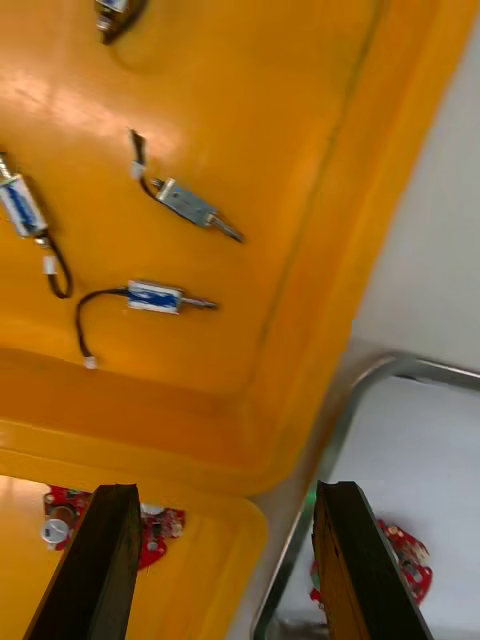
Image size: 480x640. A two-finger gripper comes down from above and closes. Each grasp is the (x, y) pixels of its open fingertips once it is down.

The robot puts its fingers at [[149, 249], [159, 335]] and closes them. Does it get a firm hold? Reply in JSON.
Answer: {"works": true}

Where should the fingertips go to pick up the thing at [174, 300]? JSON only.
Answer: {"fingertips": [[149, 324], [152, 260]]}

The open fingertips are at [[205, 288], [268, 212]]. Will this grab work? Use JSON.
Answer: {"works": false, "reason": "slips"}

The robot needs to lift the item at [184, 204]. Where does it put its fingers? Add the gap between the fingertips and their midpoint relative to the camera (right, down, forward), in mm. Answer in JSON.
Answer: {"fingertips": [[186, 242], [219, 187]], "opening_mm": 36, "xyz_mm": [-16, -54, 225]}

